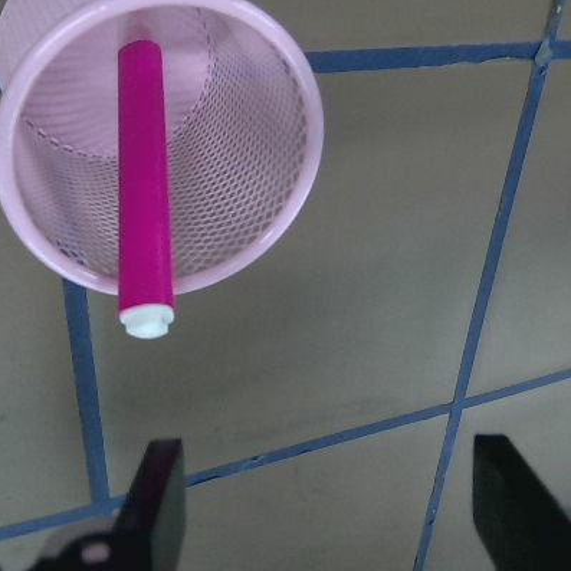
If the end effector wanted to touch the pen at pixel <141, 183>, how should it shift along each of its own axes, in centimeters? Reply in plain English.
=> In gripper coordinates, the offset from the fingertips to the pen at pixel <141, 183> is 5.2 cm to the left, 6.6 cm up and 4.2 cm forward.
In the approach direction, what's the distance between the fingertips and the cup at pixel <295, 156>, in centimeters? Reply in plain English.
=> To be level with the cup at pixel <295, 156>, the gripper must still advance 5.2 cm.
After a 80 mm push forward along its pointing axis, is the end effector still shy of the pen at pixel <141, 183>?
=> Nope.
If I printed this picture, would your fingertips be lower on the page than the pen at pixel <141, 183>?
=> Yep.
